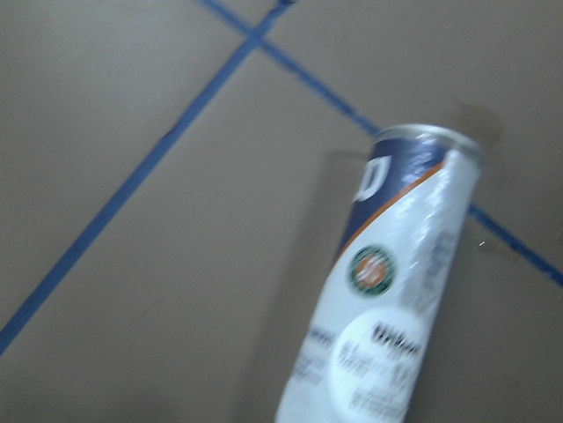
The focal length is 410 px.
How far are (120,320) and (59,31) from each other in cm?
21.8

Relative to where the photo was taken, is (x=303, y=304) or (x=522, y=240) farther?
(x=522, y=240)

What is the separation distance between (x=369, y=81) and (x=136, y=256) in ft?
0.768

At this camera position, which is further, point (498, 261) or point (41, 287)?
point (498, 261)

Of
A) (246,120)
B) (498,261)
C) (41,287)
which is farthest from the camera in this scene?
(498,261)

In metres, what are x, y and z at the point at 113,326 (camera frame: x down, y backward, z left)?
(0.078, -0.284, 0.117)

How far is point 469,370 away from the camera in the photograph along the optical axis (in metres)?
0.329

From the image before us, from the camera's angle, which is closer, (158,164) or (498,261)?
(158,164)

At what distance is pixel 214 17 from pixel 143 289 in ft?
0.717

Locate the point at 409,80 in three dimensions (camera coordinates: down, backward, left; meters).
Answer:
(-0.115, -0.353, -0.110)

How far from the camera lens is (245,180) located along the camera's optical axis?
315 millimetres

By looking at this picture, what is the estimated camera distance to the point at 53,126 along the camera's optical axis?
294 millimetres

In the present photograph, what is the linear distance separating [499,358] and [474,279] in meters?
0.067

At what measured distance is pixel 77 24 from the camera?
0.307 m

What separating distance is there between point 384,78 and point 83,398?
334 mm

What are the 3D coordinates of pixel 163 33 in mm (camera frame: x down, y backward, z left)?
(-141, -318, 92)

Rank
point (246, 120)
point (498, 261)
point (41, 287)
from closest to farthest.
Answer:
point (41, 287), point (246, 120), point (498, 261)

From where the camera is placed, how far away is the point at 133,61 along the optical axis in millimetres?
311

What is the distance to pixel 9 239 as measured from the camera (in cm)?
27.9

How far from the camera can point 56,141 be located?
29.3 centimetres

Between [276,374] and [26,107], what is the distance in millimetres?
263

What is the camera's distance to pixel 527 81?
1.233ft

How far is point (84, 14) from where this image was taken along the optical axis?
1.013 feet
